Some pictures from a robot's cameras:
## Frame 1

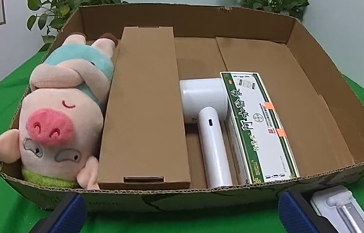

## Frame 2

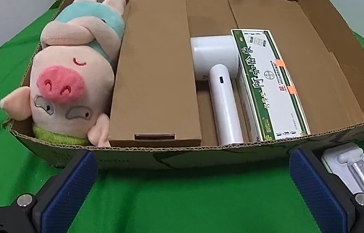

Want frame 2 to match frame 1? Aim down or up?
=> up
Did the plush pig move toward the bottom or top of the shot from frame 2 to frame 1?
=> bottom
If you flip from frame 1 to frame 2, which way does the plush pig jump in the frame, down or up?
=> up
